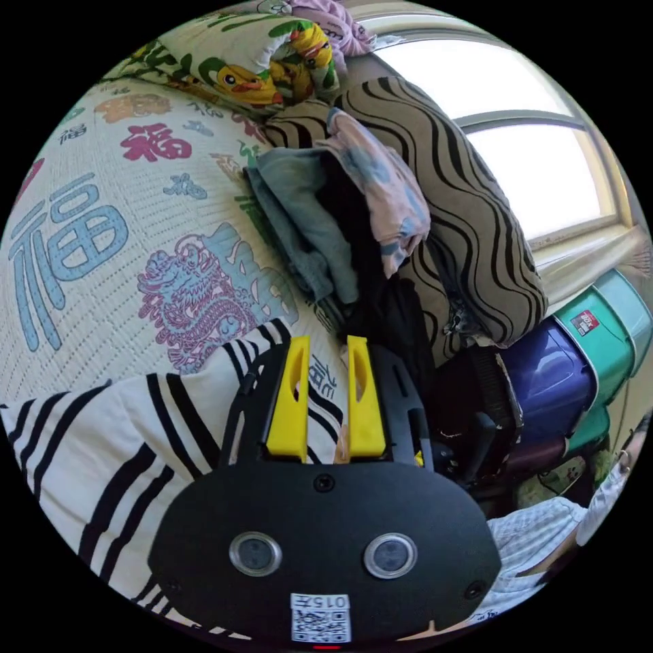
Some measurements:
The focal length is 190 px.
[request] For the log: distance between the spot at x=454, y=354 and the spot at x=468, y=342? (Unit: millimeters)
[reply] Approximately 65 mm.
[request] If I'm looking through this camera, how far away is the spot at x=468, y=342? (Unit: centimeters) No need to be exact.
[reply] Roughly 57 cm.
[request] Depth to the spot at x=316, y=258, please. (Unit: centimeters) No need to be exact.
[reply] It's 22 cm away.
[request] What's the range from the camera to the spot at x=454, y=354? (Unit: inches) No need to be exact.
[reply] Estimated at 23 in.
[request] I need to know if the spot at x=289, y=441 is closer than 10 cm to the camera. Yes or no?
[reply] Yes
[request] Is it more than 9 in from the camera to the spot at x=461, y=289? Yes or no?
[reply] Yes
